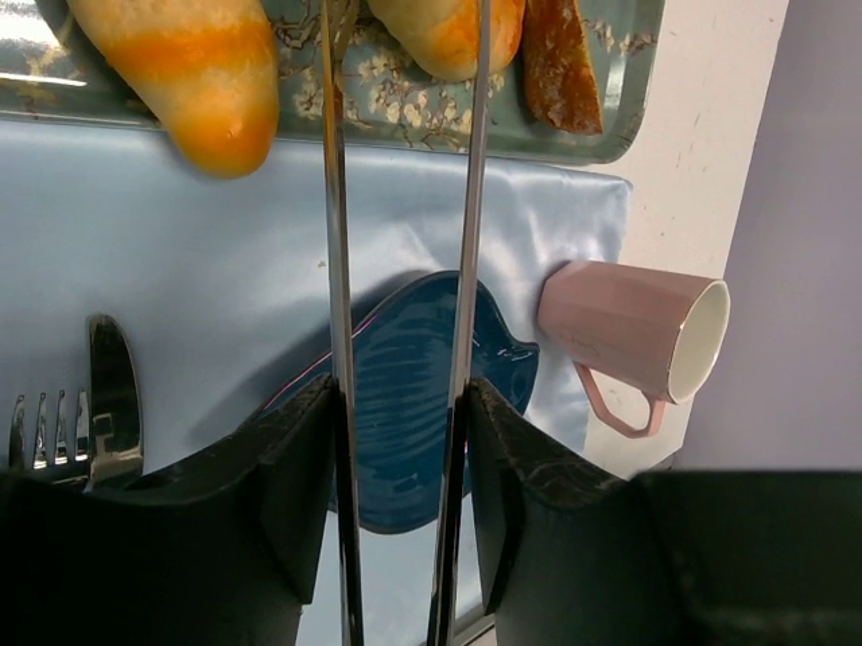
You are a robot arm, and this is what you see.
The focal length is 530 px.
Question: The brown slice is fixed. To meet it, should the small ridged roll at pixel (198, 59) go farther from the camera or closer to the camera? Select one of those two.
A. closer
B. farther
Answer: B. farther

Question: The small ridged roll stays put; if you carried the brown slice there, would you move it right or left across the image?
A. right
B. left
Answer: B. left

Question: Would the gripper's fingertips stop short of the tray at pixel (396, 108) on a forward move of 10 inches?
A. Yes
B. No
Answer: B. No

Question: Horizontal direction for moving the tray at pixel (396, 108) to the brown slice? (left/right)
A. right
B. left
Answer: A. right

